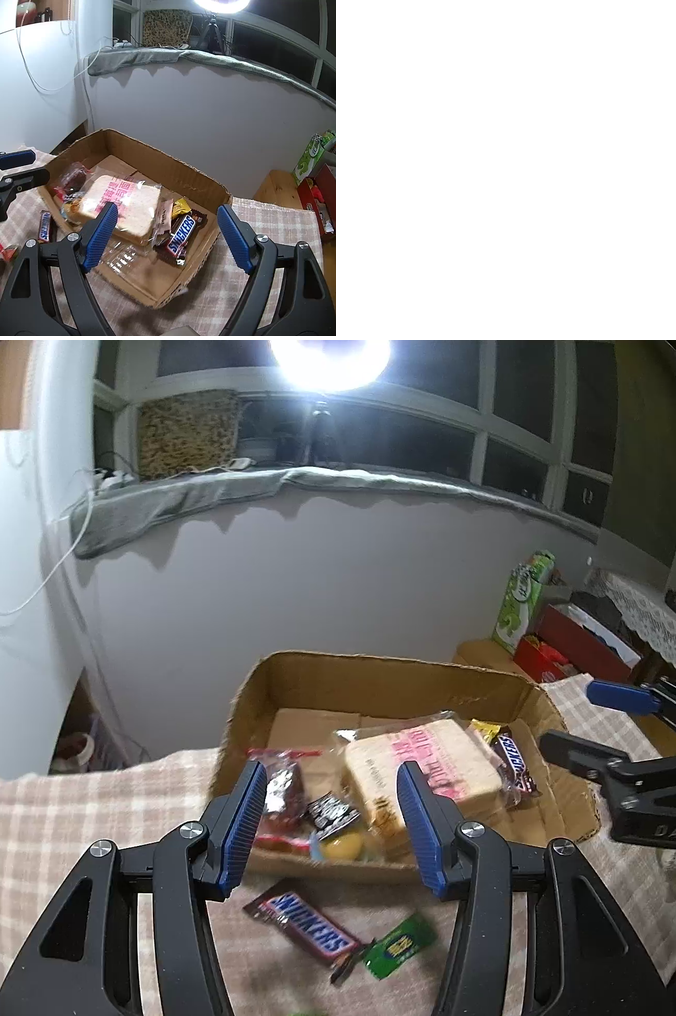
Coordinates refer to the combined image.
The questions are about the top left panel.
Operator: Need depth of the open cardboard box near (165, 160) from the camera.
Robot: Estimated at 24.0 cm.
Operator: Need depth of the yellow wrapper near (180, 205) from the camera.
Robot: Estimated at 21.5 cm.
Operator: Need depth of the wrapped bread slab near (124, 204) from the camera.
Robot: Estimated at 19.3 cm.
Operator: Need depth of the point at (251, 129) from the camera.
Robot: Estimated at 58.1 cm.
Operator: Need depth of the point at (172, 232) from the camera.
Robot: Estimated at 18.7 cm.
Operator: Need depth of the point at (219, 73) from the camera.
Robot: Estimated at 47.1 cm.
